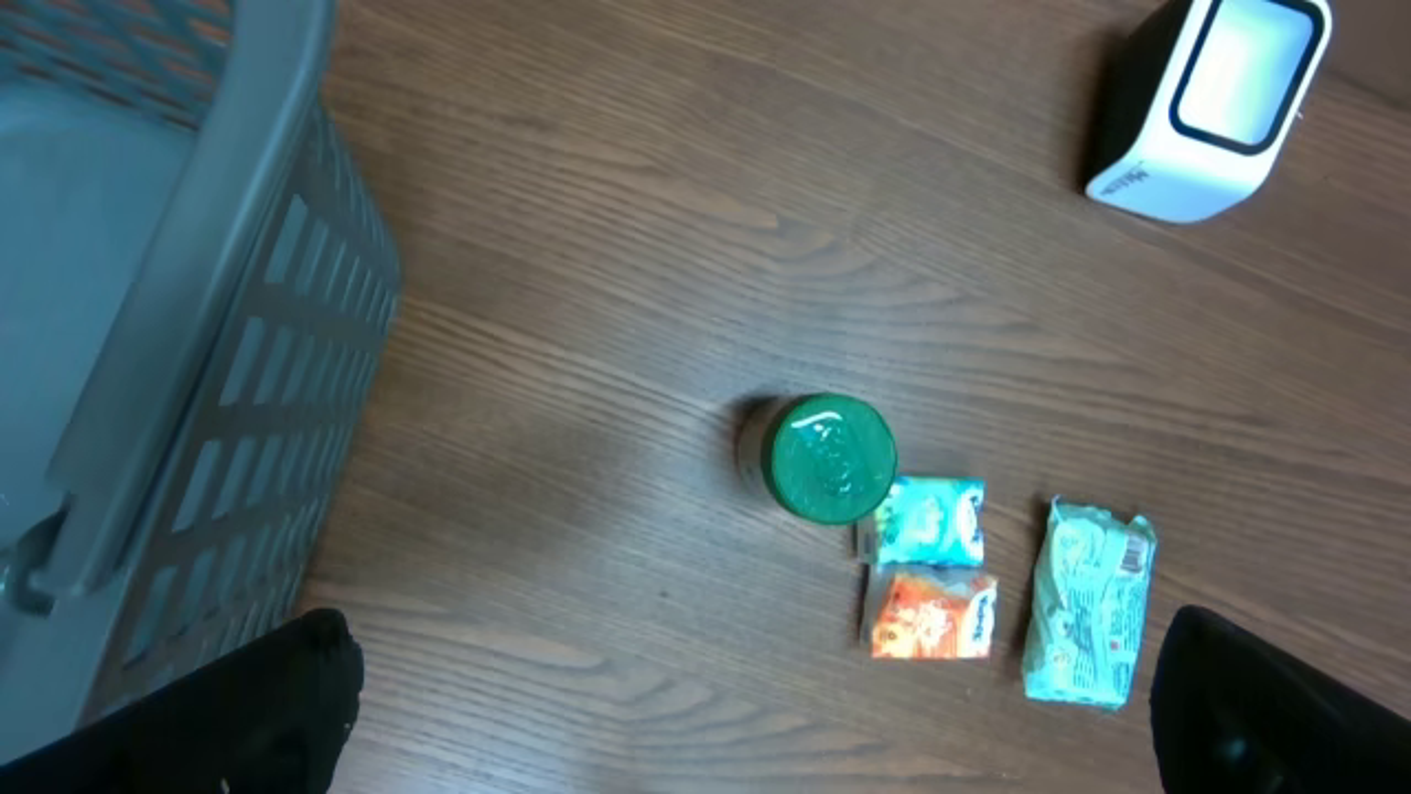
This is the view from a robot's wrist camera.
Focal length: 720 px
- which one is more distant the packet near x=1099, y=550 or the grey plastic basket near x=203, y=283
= packet
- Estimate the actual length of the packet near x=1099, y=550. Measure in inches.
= 4.7
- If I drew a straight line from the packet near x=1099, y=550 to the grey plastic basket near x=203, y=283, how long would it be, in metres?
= 0.475
